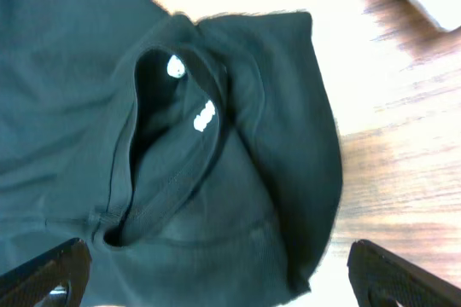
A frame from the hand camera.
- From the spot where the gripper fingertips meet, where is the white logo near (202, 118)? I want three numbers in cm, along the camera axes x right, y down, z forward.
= (-0.9, -5.4, 6.5)
